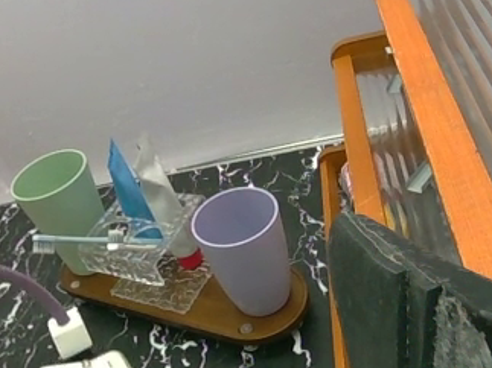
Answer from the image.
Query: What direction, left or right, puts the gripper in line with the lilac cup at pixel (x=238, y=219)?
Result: Confirmed: right.
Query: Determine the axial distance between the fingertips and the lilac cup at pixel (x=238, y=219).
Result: 0.226 m ahead.
